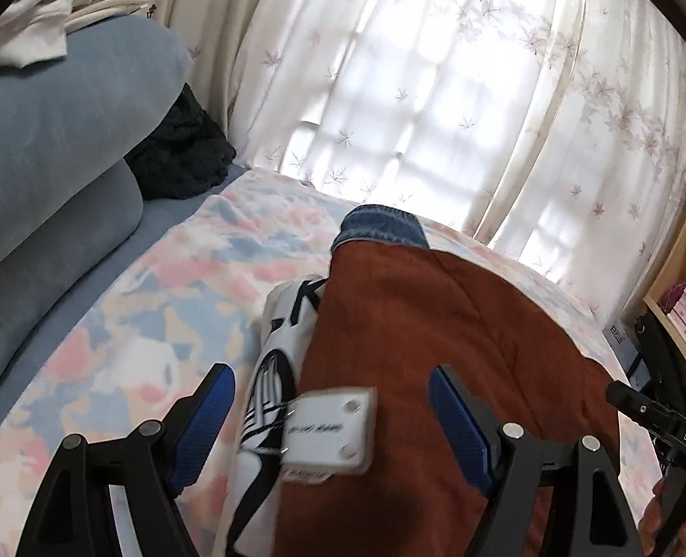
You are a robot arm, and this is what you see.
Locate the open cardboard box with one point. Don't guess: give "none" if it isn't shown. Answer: none
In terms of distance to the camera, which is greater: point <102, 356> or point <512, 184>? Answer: The farther one is point <512, 184>.
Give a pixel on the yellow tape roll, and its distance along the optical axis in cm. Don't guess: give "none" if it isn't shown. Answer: none
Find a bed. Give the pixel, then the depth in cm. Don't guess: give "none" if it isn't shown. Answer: <143, 320>, 36.3 cm
